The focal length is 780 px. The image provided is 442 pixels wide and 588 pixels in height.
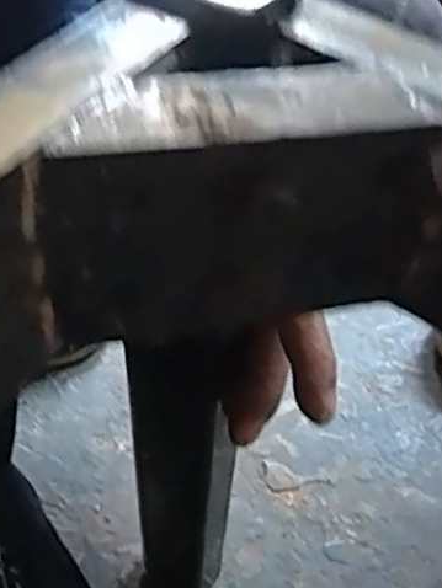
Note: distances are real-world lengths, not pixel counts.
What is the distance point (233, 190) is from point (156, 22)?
0.176 ft

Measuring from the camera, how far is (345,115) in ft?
0.602

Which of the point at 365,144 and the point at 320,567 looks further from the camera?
the point at 320,567

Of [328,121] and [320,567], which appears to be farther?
[320,567]

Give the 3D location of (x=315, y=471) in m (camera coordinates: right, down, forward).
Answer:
(0.074, 0.138, 0.604)

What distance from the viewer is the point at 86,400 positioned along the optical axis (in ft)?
2.088

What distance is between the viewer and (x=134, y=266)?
19.1cm

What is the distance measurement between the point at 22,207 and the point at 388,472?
50.4 cm

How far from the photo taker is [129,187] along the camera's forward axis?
173 millimetres

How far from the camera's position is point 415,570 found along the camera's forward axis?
556 millimetres

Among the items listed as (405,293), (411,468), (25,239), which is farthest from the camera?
(411,468)

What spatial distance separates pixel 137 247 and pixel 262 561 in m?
0.418

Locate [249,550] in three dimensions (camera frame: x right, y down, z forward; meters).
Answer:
(0.021, 0.185, 0.554)

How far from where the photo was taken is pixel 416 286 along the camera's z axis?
22.5 cm

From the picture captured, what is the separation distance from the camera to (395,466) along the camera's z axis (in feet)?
2.022

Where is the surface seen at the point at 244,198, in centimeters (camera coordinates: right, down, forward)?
(0.5, -2.1, 17.9)

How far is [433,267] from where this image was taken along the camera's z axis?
0.219m

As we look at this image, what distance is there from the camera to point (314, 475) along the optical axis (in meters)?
0.601

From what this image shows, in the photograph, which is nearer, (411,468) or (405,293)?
(405,293)

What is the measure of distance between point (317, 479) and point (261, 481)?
4.3 centimetres

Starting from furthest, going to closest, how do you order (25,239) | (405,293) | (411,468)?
(411,468), (405,293), (25,239)
